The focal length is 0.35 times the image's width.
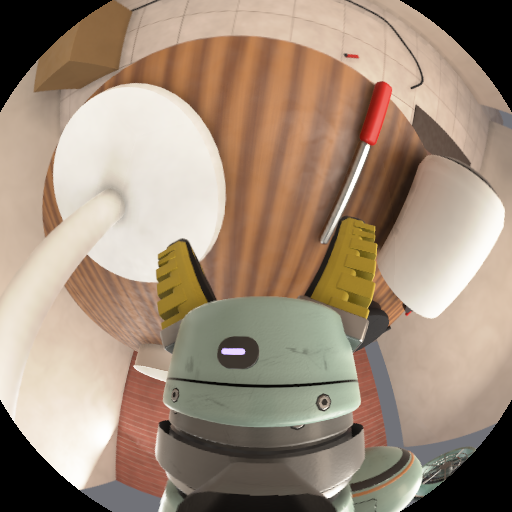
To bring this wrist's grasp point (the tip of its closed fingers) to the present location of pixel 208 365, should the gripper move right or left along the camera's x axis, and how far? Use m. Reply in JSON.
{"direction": "left", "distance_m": 0.016}

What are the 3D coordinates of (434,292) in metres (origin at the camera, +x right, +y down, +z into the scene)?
(0.306, 0.063, 0.188)

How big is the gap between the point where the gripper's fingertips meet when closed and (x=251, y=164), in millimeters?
198

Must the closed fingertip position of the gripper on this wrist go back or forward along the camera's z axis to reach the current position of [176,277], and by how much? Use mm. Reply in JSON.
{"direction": "back", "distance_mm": 33}

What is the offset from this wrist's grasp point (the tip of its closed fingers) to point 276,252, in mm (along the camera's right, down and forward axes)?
(38, -2, 257)

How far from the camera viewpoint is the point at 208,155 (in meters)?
0.22

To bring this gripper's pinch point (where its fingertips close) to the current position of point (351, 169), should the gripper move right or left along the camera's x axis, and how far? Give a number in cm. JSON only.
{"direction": "right", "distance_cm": 15.6}

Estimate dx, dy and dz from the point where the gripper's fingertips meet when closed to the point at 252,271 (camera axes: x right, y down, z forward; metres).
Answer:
(-0.013, 0.042, 0.291)

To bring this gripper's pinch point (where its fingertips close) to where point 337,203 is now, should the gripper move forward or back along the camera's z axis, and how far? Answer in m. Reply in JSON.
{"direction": "forward", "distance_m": 0.167}

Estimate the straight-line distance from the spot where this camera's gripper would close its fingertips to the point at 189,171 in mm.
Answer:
202

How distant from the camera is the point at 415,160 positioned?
22.4 centimetres

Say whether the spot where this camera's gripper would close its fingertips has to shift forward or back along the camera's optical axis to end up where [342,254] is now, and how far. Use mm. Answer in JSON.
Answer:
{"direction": "back", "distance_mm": 42}

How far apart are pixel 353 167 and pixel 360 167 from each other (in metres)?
0.01

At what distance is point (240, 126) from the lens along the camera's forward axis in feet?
0.71

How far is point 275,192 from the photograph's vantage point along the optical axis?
0.949 ft

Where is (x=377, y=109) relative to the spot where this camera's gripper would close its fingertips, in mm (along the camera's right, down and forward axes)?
(184, -223, 42)

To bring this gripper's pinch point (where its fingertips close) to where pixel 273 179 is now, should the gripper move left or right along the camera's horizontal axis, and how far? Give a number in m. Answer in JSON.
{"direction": "right", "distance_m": 0.024}

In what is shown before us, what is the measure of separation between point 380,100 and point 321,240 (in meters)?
0.29

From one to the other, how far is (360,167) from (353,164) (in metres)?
0.01

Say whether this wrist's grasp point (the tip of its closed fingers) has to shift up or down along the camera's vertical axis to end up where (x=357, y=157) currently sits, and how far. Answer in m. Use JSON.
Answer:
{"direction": "up", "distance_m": 0.157}
